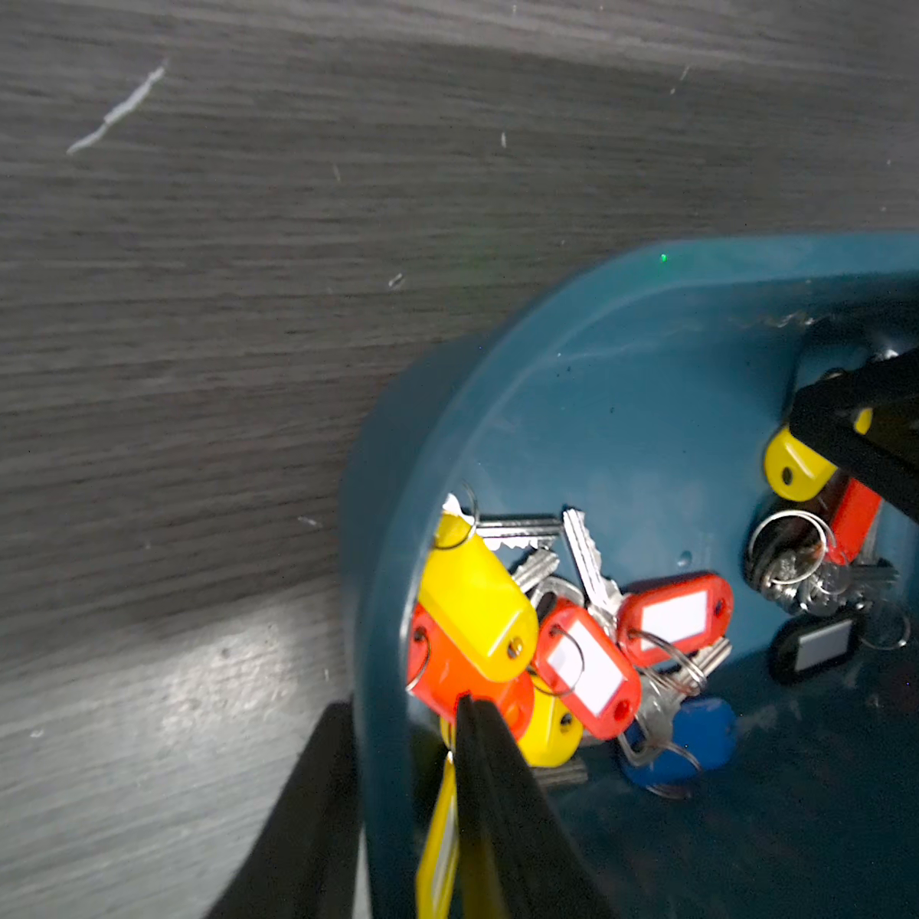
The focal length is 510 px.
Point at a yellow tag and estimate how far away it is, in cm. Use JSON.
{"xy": [472, 598], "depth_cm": 11.3}
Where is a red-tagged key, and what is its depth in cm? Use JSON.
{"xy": [584, 668], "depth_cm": 13.1}
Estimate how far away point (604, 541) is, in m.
0.14
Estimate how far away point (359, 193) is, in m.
0.11
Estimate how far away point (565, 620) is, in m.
0.13
